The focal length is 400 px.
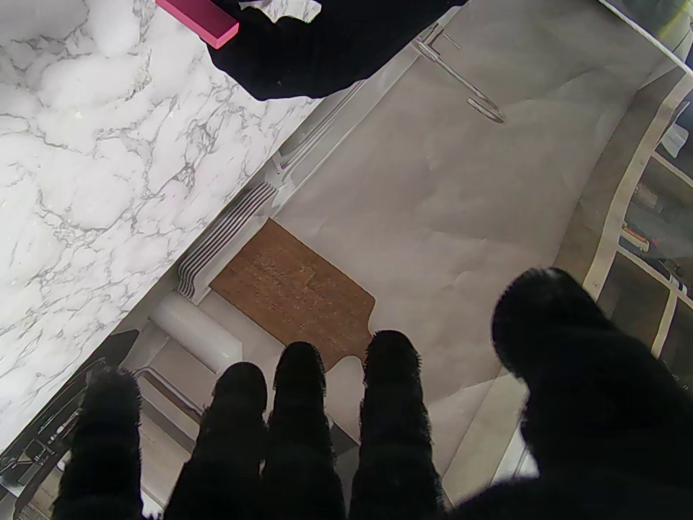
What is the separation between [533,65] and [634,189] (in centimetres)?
35.0

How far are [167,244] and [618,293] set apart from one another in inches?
32.54

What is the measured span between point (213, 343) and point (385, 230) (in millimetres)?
366

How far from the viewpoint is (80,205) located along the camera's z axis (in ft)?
0.872

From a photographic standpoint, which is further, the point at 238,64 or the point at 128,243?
the point at 128,243

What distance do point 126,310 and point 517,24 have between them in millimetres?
997

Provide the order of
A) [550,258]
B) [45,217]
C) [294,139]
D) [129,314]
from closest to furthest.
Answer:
[45,217] < [129,314] < [294,139] < [550,258]

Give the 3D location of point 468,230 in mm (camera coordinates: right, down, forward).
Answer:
(228, -55, 788)

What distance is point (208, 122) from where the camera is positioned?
0.372 metres

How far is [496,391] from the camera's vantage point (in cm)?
69.4

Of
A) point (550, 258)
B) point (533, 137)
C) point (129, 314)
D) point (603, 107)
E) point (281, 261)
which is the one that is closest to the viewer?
point (129, 314)

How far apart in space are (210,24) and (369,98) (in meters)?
0.668

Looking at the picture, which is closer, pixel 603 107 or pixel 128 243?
pixel 128 243

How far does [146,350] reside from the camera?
58.8 cm

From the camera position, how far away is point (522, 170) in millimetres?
867

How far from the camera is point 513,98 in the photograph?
0.917m

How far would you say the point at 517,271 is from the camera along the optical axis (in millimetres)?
785

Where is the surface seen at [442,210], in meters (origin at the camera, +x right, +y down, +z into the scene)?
(0.180, -0.094, 0.788)

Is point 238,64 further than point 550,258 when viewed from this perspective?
No

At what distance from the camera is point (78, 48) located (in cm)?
18.2

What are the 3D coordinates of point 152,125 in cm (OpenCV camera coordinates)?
(-14.9, -10.4, 28.7)

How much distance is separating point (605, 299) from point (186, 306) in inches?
30.38

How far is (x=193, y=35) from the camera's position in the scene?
10.31 inches
